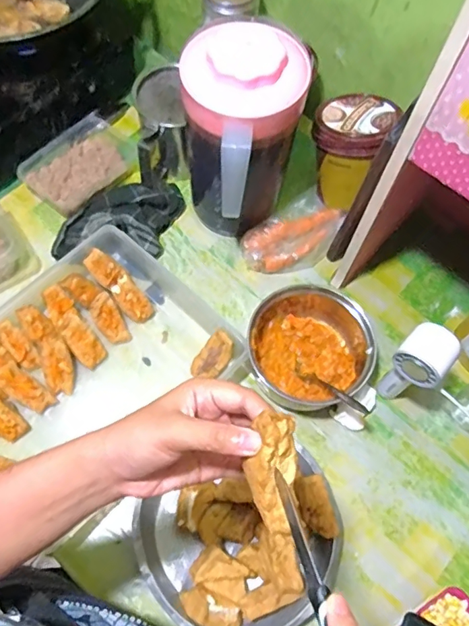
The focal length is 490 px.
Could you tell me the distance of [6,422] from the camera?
61.6 cm

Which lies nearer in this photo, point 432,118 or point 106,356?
point 432,118

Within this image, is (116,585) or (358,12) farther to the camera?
(358,12)

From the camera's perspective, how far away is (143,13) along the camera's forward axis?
40.68 inches

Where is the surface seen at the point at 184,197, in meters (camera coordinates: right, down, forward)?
(-0.085, -0.192, 0.840)

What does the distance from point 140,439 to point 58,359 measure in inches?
15.69

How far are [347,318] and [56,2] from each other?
2.439ft

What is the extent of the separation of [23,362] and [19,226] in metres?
0.265

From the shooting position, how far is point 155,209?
2.644 feet

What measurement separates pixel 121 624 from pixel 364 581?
0.325 metres

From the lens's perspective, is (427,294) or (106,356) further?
(427,294)

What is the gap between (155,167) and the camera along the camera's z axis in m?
0.816

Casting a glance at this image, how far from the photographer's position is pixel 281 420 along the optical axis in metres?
0.277

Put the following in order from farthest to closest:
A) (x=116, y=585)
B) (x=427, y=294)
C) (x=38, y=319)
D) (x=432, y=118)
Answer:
1. (x=427, y=294)
2. (x=38, y=319)
3. (x=116, y=585)
4. (x=432, y=118)

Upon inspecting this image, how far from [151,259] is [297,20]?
480 millimetres

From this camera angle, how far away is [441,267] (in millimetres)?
797

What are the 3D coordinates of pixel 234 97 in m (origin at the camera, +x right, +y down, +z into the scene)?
(0.000, -0.244, 0.578)

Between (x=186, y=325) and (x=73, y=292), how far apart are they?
16.7 centimetres

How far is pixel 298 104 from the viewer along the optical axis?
23.78 inches

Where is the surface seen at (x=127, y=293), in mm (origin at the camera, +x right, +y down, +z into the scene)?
(-150, -27, 690)

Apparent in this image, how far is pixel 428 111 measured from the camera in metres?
0.470

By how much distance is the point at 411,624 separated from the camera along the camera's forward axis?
1.696 feet

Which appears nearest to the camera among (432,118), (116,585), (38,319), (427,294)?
(432,118)
